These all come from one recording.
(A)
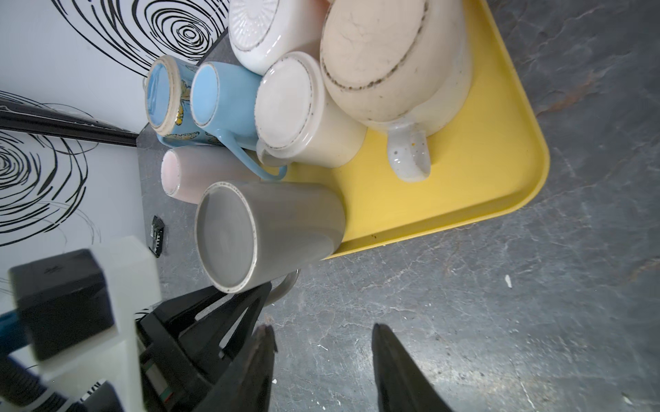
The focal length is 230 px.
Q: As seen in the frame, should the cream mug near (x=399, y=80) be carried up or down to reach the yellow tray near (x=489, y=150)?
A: down
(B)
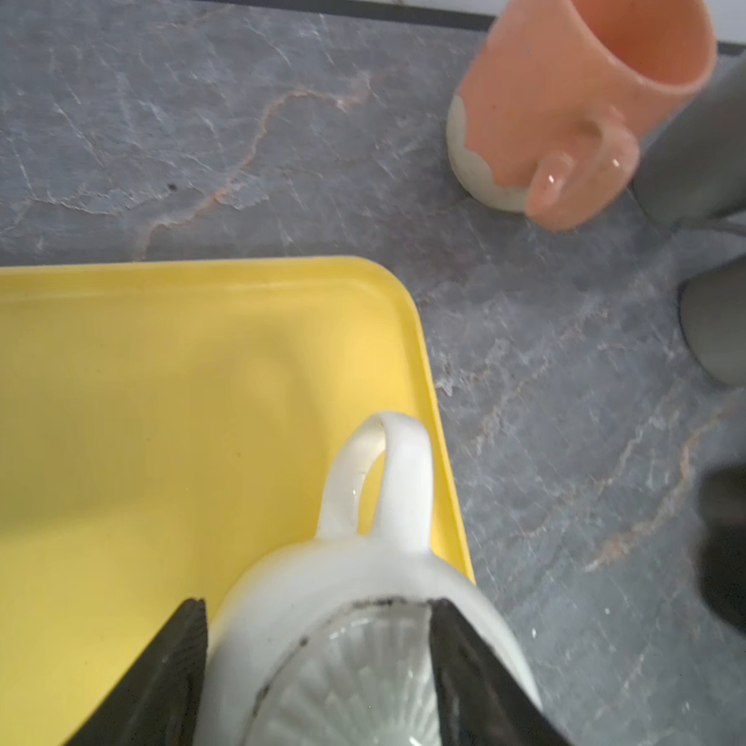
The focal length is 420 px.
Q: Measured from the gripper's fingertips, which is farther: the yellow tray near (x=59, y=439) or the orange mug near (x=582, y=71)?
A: the orange mug
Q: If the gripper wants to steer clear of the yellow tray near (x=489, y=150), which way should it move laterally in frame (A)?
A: left
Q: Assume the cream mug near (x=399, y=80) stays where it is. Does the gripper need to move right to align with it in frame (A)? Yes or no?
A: yes
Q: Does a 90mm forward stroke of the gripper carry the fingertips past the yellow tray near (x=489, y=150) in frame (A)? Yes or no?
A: no
